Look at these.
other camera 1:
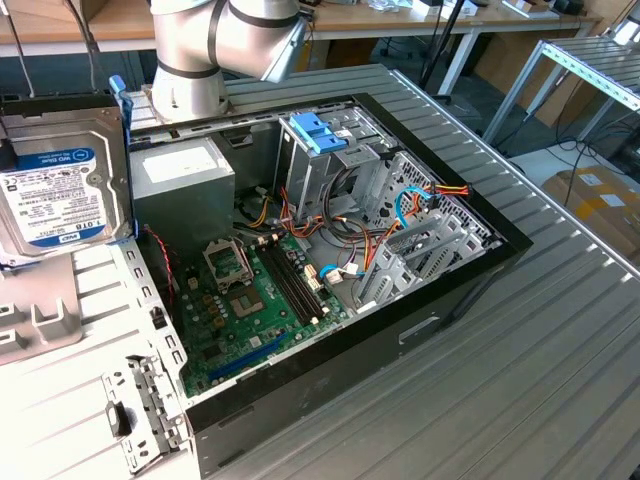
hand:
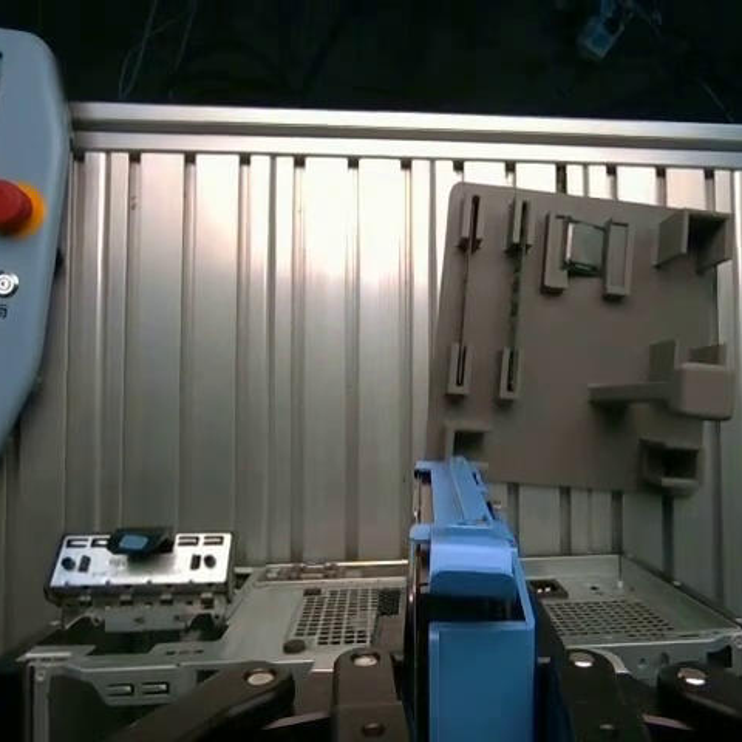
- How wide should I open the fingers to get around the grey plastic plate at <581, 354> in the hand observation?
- About 208 mm.
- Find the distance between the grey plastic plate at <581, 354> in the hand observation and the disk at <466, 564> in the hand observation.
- Straight line: 356 mm.
